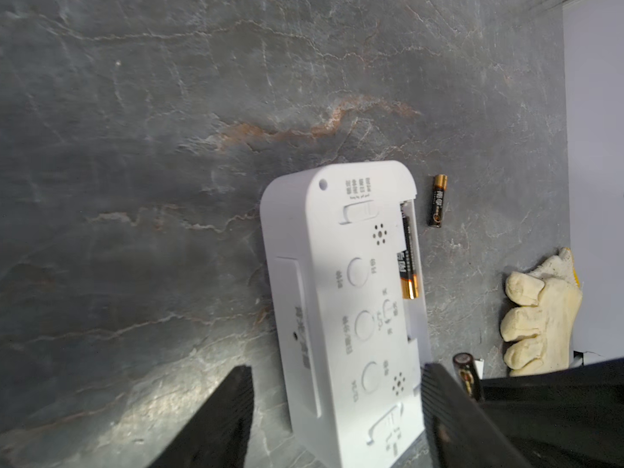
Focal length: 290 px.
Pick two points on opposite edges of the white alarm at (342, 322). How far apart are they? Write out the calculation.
Real span: about 7.9 cm
Edges: (277, 328), (426, 315)
Span in pixels = sqrt((426 - 277)^2 + (328 - 315)^2) = 150 px
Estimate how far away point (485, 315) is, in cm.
30.7
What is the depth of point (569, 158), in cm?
57.4
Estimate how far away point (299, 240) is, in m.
0.12
